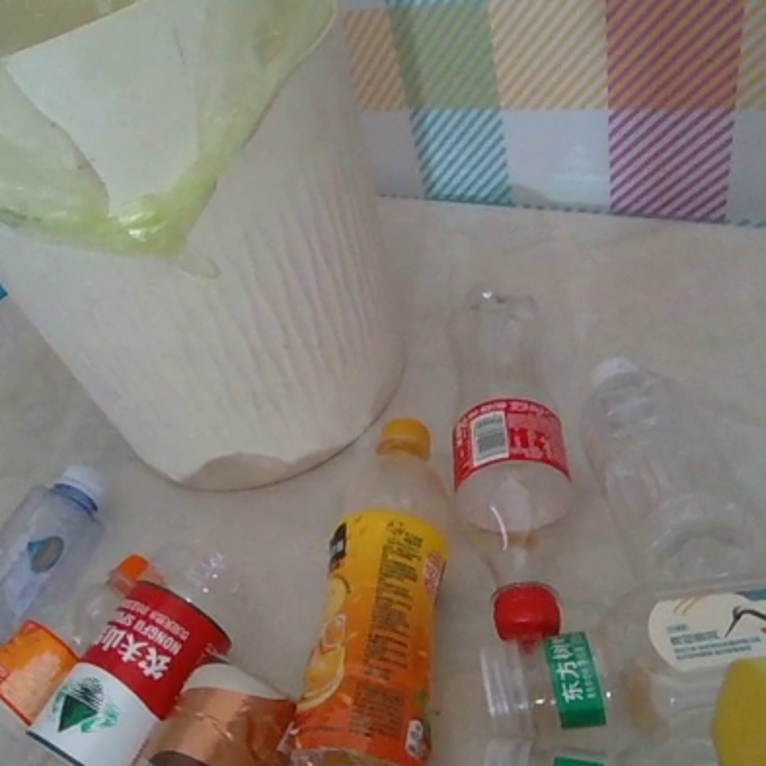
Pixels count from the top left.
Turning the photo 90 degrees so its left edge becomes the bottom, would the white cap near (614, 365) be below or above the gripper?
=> above
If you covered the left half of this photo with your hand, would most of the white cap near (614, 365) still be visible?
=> yes
